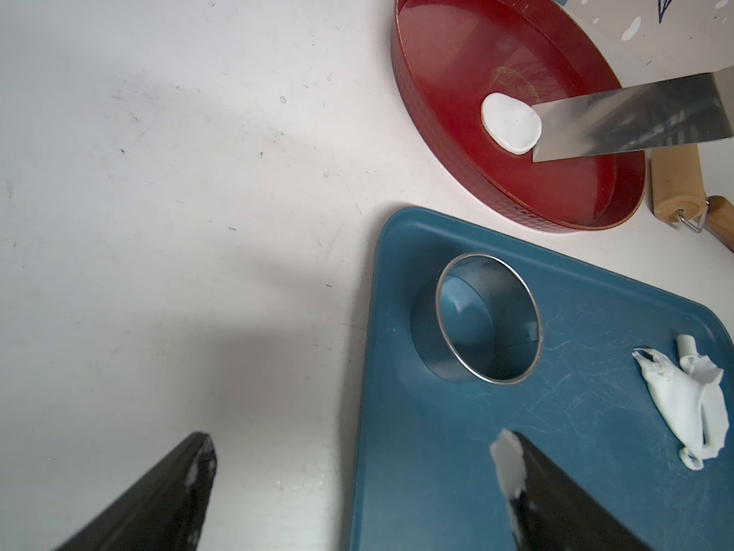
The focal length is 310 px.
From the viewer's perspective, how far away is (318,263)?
19.0 cm

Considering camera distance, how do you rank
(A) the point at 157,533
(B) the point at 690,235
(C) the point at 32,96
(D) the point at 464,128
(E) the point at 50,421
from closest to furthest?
(A) the point at 157,533 → (E) the point at 50,421 → (C) the point at 32,96 → (D) the point at 464,128 → (B) the point at 690,235

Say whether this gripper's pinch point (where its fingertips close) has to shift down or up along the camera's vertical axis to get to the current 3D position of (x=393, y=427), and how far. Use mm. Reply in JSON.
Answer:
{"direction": "down", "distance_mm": 30}

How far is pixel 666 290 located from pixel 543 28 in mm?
310

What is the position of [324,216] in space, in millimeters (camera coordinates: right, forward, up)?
(-28, 201, 36)

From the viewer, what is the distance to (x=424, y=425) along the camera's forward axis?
181 millimetres

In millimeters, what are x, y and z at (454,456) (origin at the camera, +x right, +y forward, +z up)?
(50, 182, -98)

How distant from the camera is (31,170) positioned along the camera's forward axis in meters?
0.15

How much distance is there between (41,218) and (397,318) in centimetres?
19.0

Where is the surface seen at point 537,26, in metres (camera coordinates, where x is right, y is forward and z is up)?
(0.204, 0.368, 0.279)

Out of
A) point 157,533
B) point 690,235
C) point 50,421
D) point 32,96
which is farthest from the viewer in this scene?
point 690,235

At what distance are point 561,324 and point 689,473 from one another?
5.76 inches

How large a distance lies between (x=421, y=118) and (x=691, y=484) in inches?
13.23

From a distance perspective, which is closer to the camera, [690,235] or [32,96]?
[32,96]

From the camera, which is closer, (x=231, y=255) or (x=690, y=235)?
(x=231, y=255)

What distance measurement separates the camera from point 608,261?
30.2cm

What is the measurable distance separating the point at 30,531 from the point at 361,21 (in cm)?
36.1

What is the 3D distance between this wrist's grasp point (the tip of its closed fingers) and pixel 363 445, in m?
0.07

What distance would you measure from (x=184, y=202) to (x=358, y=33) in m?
0.20

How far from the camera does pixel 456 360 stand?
0.16 meters

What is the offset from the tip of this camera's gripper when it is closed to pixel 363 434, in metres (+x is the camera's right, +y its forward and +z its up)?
(0.000, 0.066, -0.029)

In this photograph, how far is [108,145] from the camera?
164mm

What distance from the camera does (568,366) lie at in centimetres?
23.6

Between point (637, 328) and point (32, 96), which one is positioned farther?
point (637, 328)

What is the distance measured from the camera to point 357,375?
0.18m

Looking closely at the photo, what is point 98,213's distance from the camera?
0.15m

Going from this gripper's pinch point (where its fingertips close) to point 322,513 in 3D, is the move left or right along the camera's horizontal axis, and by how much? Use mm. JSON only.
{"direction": "left", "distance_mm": 20}
